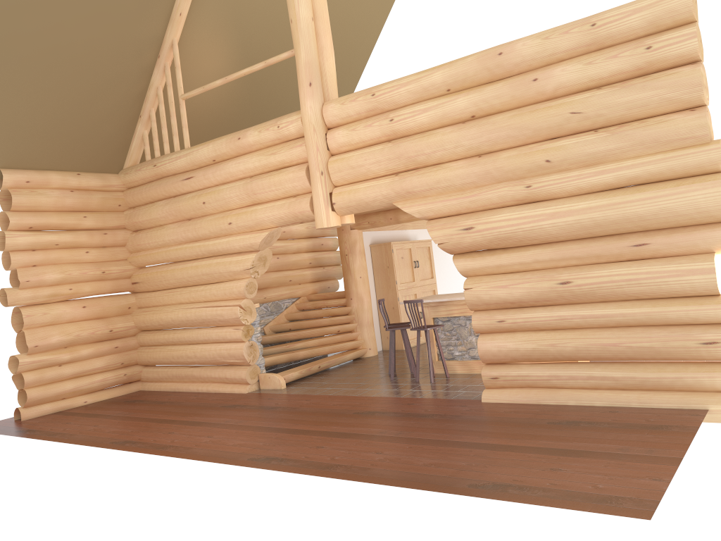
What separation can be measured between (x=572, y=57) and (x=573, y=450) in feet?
14.8

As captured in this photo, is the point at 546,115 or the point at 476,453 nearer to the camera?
the point at 476,453

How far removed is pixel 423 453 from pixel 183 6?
9.21 meters

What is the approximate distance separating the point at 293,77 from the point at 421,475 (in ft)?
36.7

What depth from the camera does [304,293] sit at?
1406 centimetres

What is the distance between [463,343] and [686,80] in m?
5.17

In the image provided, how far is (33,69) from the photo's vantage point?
10263 mm

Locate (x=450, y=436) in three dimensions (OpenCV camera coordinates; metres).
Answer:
(0.97, 1.79, 6.75)

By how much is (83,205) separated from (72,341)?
2.59m

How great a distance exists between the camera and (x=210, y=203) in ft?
36.3

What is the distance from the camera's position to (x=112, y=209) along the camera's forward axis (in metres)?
12.5

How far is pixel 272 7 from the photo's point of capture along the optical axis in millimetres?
12987

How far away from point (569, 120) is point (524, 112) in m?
0.57

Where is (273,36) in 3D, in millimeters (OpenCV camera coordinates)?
(-1874, -5045, 13456)

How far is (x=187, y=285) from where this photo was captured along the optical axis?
11.8m

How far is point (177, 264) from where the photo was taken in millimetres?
11918

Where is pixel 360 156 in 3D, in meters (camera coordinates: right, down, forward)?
(0.01, -1.66, 9.07)

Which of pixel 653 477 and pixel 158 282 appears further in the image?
pixel 158 282

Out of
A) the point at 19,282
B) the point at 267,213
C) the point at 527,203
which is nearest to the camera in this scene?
the point at 527,203

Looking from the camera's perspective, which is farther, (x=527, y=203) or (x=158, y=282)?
(x=158, y=282)

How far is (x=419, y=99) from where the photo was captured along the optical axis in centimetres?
859

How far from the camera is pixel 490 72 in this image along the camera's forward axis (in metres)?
7.90

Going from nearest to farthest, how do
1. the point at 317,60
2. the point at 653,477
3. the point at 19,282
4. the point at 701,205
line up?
1. the point at 653,477
2. the point at 701,205
3. the point at 317,60
4. the point at 19,282
